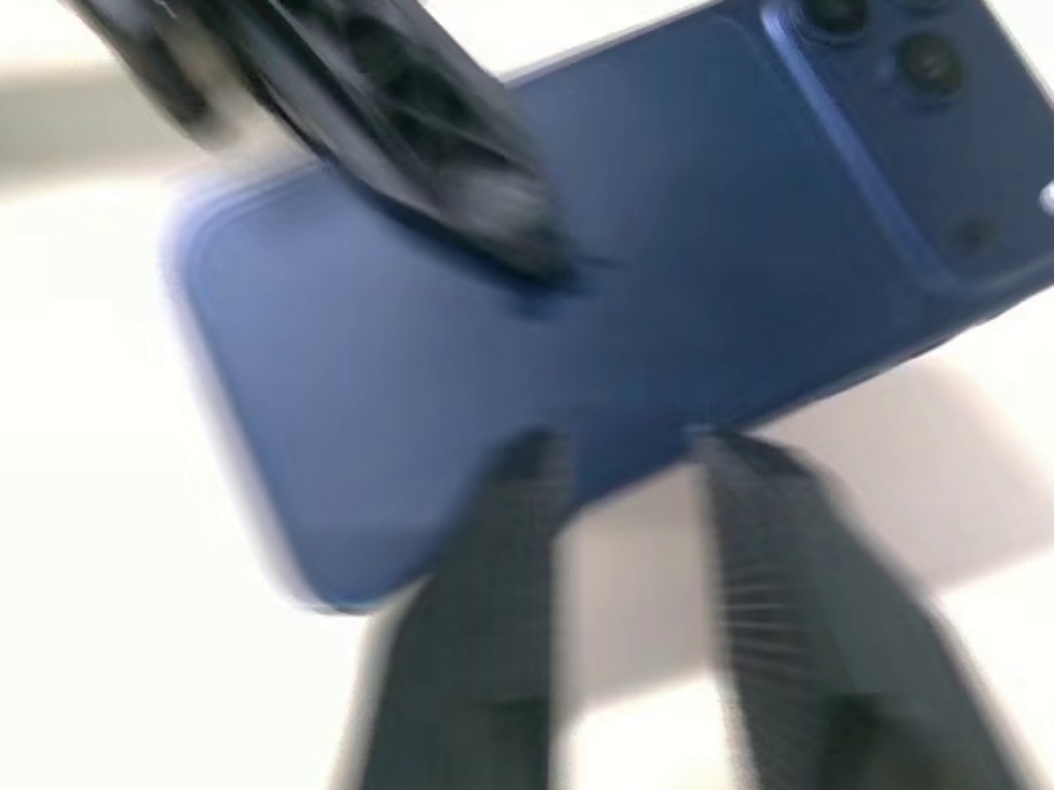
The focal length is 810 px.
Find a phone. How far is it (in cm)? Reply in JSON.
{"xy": [816, 174], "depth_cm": 12.6}
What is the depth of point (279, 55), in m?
0.122
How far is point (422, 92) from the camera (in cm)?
12.2
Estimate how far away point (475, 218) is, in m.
0.122
